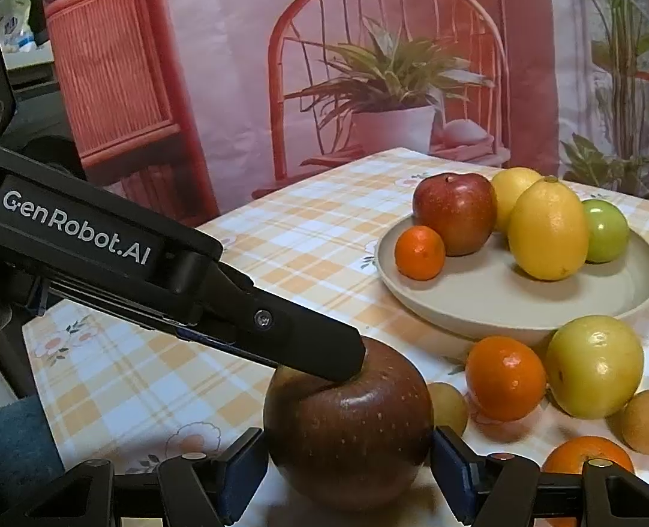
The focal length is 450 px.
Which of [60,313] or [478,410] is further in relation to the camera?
[60,313]

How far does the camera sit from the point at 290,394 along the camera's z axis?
127 mm

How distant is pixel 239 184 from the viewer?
2.417ft

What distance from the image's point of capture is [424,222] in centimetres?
30.8

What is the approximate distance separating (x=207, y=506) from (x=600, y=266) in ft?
0.989

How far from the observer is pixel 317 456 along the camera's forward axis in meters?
0.117

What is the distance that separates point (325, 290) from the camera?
32.2cm

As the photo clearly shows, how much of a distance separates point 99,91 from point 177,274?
693 mm

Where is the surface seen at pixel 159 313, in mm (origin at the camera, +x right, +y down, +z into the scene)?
(-36, 10, 93)

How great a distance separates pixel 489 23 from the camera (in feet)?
2.165

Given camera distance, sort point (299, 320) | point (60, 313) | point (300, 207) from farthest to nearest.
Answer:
point (300, 207), point (60, 313), point (299, 320)

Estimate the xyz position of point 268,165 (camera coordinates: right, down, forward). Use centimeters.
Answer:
(-9.4, -16.5, 73.3)

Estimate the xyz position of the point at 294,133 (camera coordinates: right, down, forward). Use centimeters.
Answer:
(-5.0, -21.4, 71.6)

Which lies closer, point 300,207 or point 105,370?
point 105,370

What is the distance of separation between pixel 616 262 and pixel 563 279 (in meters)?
0.051

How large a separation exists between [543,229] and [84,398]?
312 millimetres

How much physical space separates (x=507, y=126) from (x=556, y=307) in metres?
0.609

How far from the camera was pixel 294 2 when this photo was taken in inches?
24.34

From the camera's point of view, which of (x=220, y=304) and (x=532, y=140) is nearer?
(x=220, y=304)

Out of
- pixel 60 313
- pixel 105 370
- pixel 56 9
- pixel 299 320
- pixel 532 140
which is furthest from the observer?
pixel 532 140

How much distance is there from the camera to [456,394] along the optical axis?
0.177 m

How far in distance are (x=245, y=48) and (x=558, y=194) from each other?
0.561m

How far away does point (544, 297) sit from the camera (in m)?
0.258
